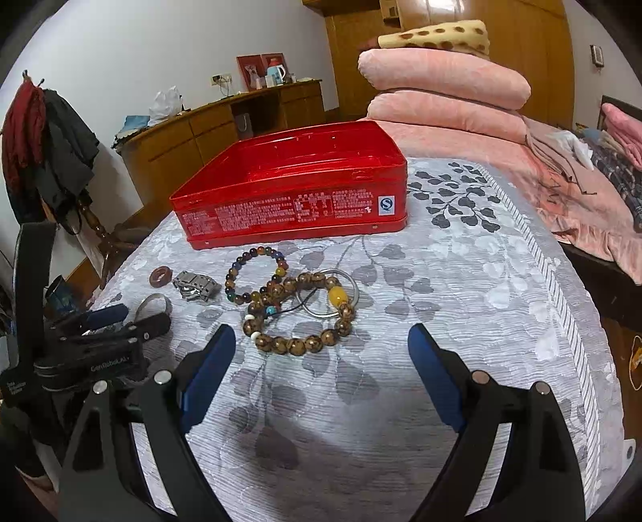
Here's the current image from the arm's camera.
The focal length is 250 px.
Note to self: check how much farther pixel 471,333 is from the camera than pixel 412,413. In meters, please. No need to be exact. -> 0.03 m
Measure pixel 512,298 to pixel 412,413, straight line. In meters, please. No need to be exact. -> 0.12 m
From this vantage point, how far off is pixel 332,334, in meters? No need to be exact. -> 0.15 m
